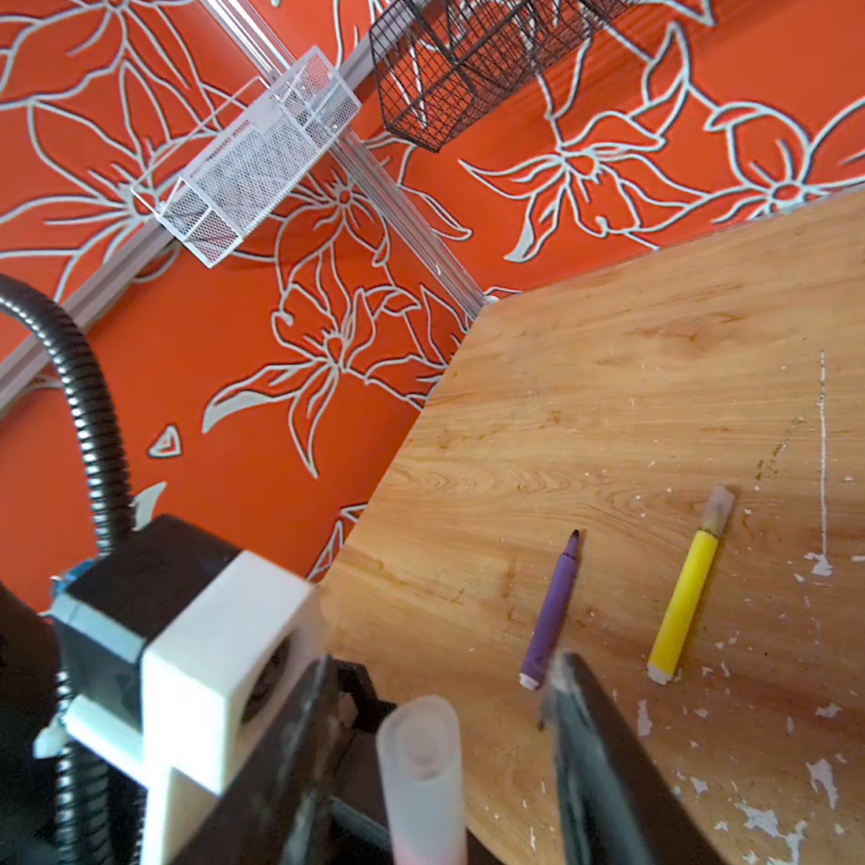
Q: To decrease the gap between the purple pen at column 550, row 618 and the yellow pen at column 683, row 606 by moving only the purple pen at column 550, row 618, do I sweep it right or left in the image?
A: Right.
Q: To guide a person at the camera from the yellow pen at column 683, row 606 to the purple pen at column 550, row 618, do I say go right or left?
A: Left.
